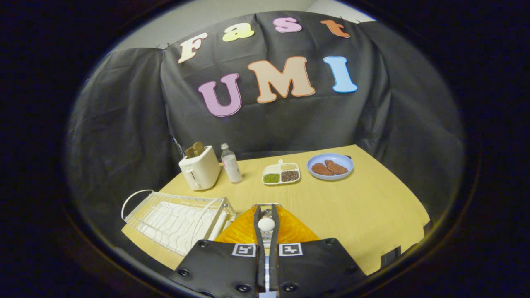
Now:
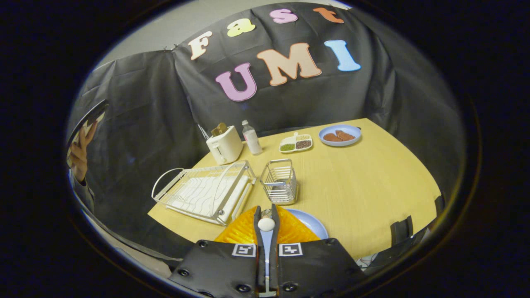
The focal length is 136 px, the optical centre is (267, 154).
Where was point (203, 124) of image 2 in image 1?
[178, 138]
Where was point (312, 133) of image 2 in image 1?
[299, 162]
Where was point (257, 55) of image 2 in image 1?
[249, 66]
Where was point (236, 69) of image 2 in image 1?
[222, 80]
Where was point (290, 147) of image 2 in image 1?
[275, 179]
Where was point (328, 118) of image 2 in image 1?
[315, 143]
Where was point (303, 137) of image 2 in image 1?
[289, 166]
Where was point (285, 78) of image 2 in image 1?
[274, 96]
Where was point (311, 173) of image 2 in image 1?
[300, 213]
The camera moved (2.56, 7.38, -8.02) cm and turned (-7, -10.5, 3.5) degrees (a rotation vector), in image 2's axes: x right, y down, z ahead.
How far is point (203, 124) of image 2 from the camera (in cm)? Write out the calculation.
Same point in image 1: (178, 138)
Lens distortion: too large to triangulate
Depth ≈ 105.0 cm
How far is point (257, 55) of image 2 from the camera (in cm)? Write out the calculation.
Same point in image 1: (249, 66)
Lens distortion: too large to triangulate
Depth ≈ 64.9 cm
